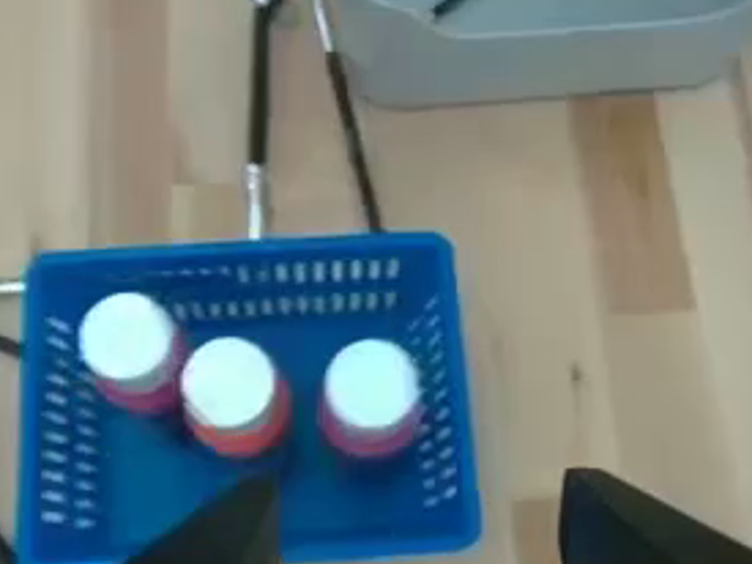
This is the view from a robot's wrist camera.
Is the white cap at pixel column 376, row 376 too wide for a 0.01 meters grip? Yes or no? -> Yes.
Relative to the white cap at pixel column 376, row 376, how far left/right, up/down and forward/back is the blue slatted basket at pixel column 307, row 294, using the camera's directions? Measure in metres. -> Left 0.025 meters, then up 0.030 meters, then forward 0.089 meters.
